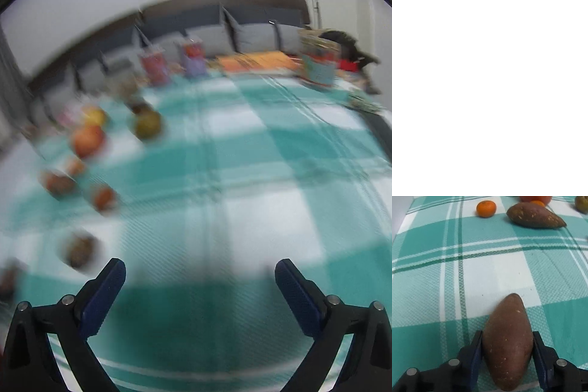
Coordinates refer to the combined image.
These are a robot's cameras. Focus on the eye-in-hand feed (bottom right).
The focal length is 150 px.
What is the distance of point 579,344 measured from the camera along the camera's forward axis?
119 millimetres

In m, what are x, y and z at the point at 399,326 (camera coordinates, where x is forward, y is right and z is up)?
(0.137, -0.101, -0.035)

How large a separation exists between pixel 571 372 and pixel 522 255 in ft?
0.481

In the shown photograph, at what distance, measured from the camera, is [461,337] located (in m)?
0.131

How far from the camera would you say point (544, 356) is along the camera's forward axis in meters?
0.079

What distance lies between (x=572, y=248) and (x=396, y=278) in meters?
0.254

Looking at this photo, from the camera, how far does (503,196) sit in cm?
26.4

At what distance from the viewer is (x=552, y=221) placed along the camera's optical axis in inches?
7.25

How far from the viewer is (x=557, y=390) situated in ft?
0.195

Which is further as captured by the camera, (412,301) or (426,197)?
(426,197)

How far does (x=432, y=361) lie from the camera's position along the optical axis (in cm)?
12.0

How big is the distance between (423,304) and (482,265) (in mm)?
81

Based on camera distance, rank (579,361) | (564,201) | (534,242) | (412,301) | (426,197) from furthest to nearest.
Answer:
(426,197), (564,201), (534,242), (412,301), (579,361)

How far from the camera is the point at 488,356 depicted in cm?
9.5

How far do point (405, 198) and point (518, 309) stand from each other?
348mm

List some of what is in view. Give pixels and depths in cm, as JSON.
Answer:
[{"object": "shared checked tablecloth", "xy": [532, 273], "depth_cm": 16.1}, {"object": "green checked cloth", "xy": [555, 273], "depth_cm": 16.1}]

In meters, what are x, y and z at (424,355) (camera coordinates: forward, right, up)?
(0.122, -0.066, -0.059)

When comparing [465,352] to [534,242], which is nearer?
[465,352]
